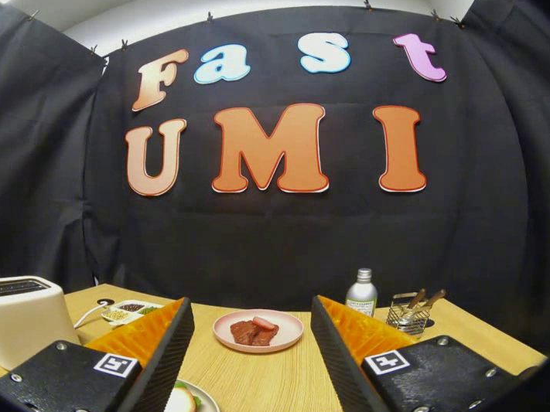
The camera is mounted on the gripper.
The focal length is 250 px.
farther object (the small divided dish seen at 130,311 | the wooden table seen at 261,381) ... the small divided dish
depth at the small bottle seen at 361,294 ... 43.1 centimeters
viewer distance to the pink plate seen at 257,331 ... 48.4 centimeters
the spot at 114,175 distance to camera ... 97.1 centimeters
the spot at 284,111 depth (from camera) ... 79.3 centimeters
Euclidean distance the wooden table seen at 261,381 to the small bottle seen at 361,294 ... 25.4 centimeters
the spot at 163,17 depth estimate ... 97.7 centimeters
